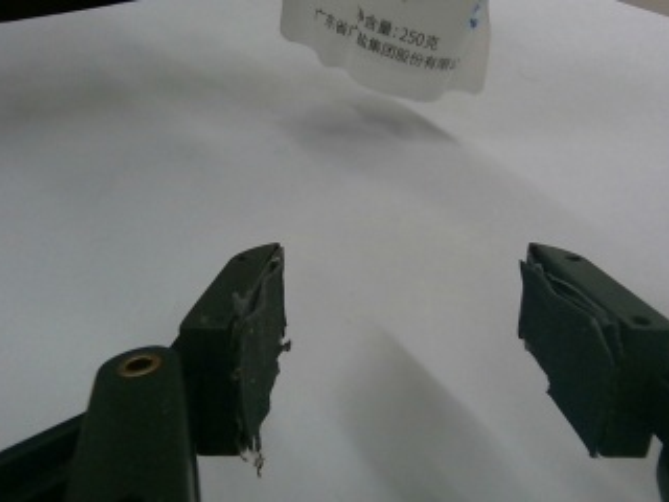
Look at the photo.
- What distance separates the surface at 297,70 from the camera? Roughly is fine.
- approx. 27 cm
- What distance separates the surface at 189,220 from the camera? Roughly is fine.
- approx. 18 cm
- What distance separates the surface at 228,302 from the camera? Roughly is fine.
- approx. 8 cm
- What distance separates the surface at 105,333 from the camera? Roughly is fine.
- approx. 15 cm
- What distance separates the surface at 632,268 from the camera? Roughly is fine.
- approx. 16 cm
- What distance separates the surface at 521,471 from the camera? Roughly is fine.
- approx. 12 cm
